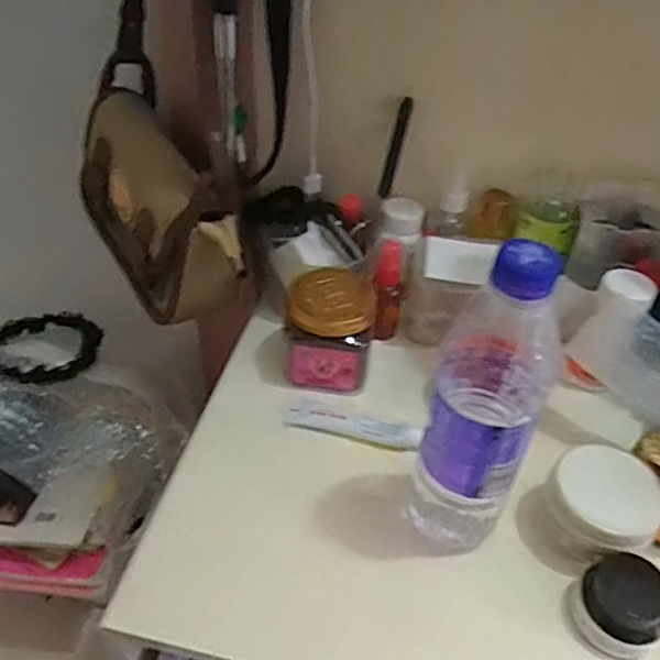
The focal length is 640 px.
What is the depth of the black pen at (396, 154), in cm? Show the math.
Edges: (408, 96), (381, 200)
Actual span across the view ≈ 9.2 cm
Span in pixels = √((408 − 381)² + (200 − 96)²) = 107 px
Distance from the camera = focal length × actual span / span in pixels = 640 × 9.2 / 107 = 55.0 cm
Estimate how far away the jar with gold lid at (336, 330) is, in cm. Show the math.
Edges: (328, 266), (328, 392)
Actual span across the view ≈ 10.4 cm
Span in pixels = 392 − 266 = 126 px
Distance from the camera = focal length × actual span / span in pixels = 640 × 10.4 / 126 = 52.8 cm
